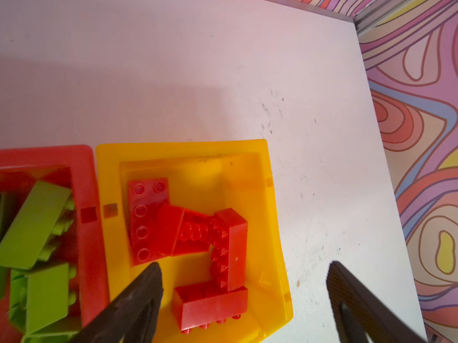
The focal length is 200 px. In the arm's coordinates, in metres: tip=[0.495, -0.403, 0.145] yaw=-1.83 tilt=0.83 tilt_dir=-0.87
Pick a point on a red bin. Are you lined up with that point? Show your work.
Red bin: at (17, 157)
Spot straight below the gripper: (186, 243)
Offset right in the picture ≈ -0.093 m
Offset up in the picture ≈ 0.052 m
Picture right, in the arm's axes = (cos(yaw), sin(yaw)) = (cos(-1.83), sin(-1.83)) = (-0.256, -0.967)
Picture up, in the arm's axes = (-sin(yaw), cos(yaw)) = (0.967, -0.256)
Move = offset right * picture right + offset up * picture up = -0.093 * (-0.256, -0.967) + 0.052 * (0.967, -0.256) = (0.074, 0.077) m
New position = tip + move = (0.495, -0.403) + (0.074, 0.077) = (0.569, -0.326) m
Distance to move = sqrt(0.074^2 + 0.077^2) = 0.107 m
Lined up (within 0.02 m)? 0.107 >= 0.02, so no
